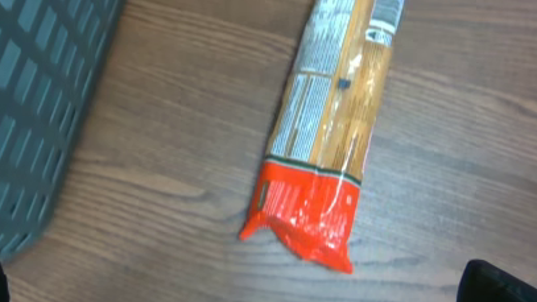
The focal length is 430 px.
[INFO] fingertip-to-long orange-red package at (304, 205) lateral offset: Right 0.060 m.
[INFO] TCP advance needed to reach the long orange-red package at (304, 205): 0.197 m.
